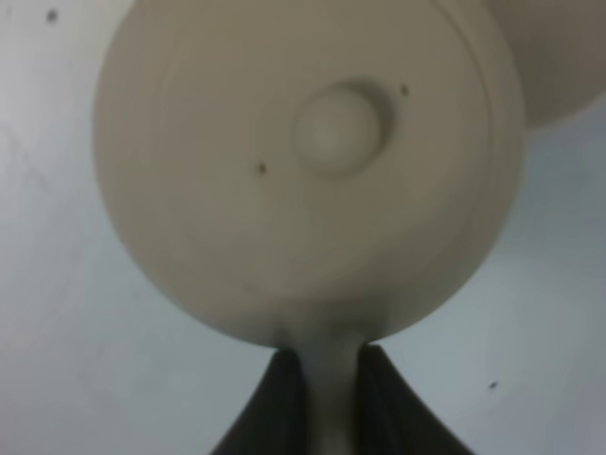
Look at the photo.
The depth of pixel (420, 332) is 10.4 in.
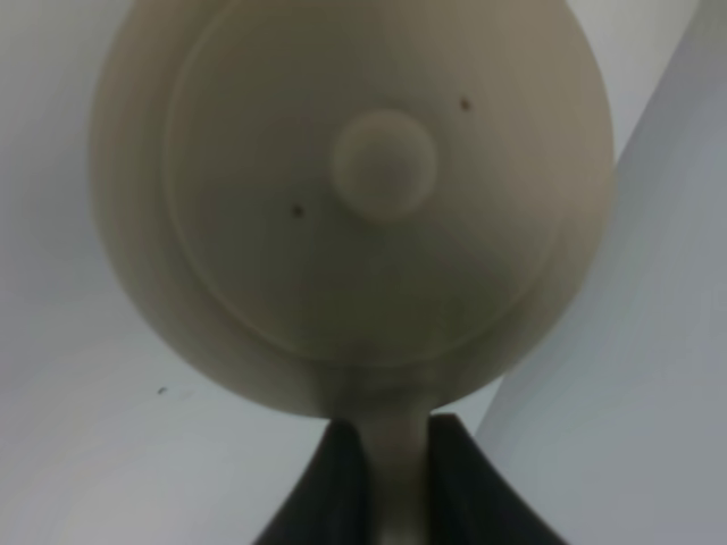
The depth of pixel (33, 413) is 9.6 in.
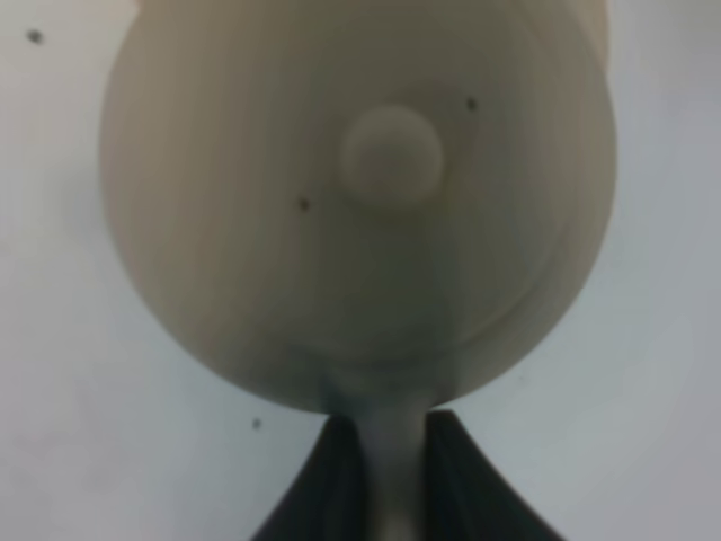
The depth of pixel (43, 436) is 9.7 in.
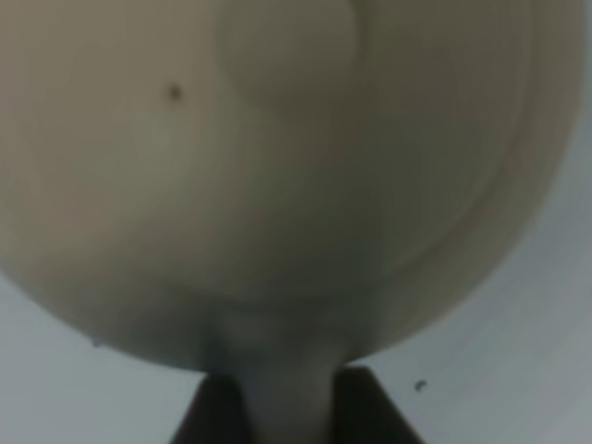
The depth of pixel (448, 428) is 11.1 in.
